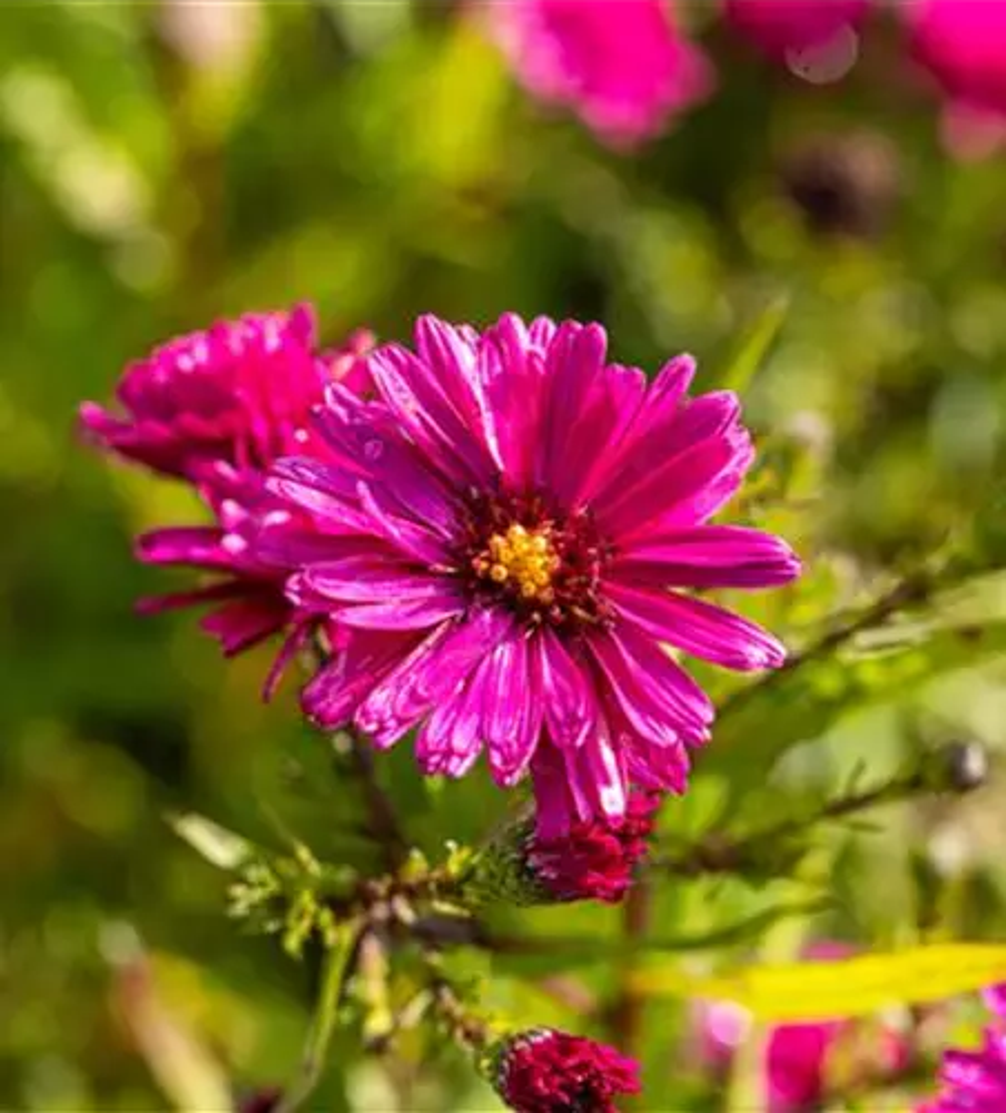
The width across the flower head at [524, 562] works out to four centimetres.
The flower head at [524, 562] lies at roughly twenty-five centimetres from the camera.
